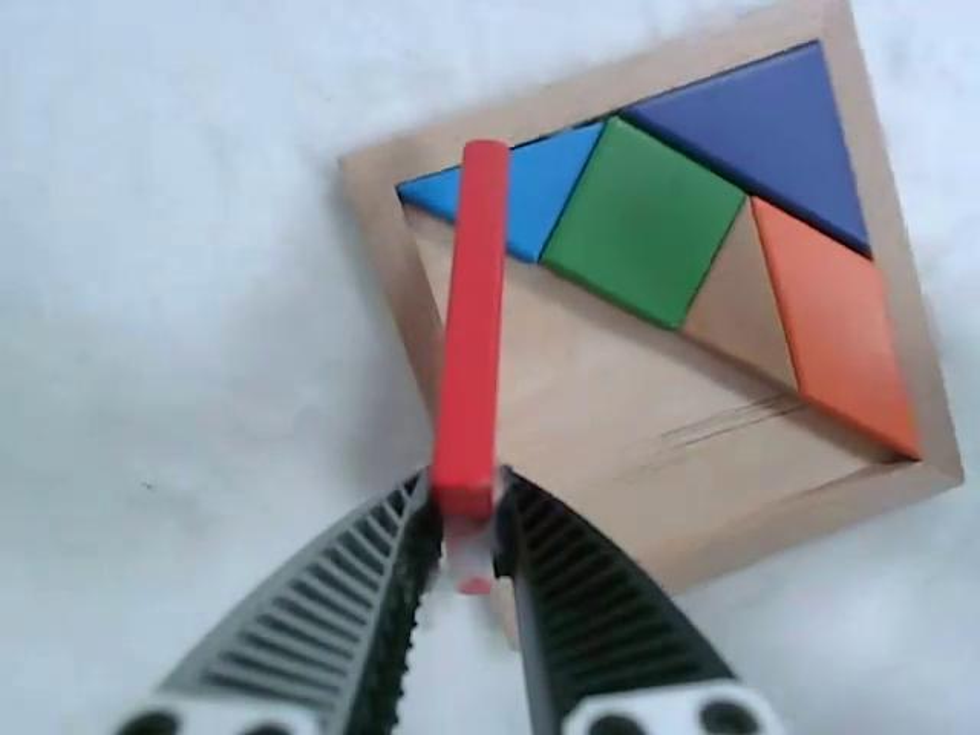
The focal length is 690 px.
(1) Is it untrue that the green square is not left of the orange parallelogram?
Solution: yes
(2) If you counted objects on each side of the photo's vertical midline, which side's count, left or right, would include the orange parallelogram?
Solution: right
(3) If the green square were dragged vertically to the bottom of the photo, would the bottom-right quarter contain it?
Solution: yes
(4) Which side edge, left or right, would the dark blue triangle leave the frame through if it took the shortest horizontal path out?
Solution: right
